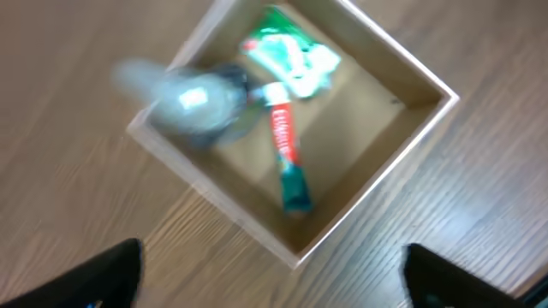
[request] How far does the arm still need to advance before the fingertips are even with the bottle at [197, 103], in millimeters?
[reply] 93 millimeters.
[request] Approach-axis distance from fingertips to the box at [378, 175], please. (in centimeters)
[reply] 12.0 centimeters.
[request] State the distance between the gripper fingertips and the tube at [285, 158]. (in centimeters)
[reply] 22.2 centimeters.
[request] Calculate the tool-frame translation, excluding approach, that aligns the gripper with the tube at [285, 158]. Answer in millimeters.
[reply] 12 millimeters to the right, 70 millimeters down.
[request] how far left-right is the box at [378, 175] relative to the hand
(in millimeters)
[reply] 82 millimeters to the right.
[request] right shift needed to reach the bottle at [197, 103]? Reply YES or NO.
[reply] NO.
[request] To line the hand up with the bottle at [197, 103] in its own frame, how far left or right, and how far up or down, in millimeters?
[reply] 46 millimeters to the left, 27 millimeters up.
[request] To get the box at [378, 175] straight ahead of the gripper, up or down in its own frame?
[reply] Down.
